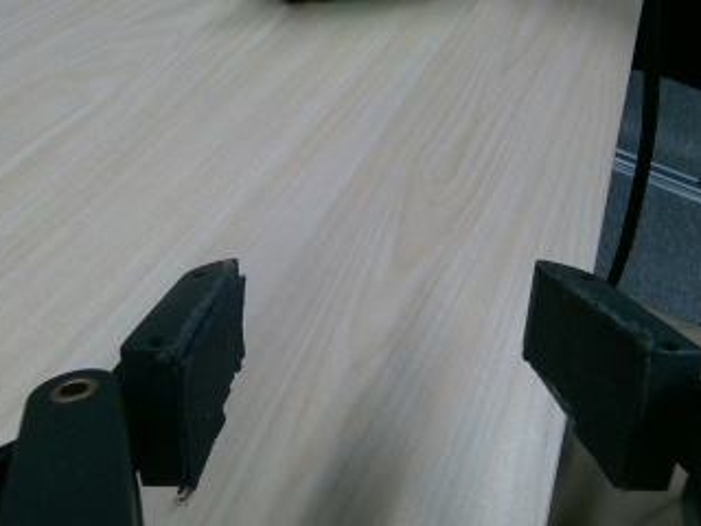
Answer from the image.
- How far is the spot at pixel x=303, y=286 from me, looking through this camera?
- The depth is 6.8 in.
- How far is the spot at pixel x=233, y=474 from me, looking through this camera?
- The depth is 5.2 in.
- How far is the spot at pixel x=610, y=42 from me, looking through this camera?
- The depth is 11.8 in.
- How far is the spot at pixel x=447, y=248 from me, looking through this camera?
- The depth is 7.4 in.
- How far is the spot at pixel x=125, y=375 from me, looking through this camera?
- The depth is 2.7 in.
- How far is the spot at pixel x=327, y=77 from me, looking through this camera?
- The depth is 9.6 in.
